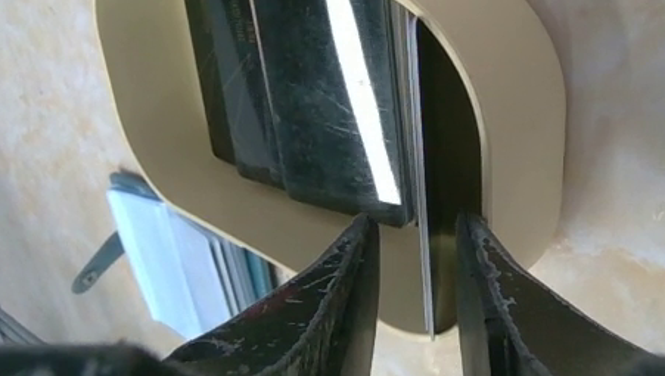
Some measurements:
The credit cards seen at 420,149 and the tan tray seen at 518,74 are 0.033 m apart.
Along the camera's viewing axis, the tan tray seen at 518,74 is 0.143 m out.
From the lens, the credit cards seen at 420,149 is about 0.162 m away.
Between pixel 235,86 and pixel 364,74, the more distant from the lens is pixel 235,86.
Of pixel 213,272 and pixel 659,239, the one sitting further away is pixel 213,272.
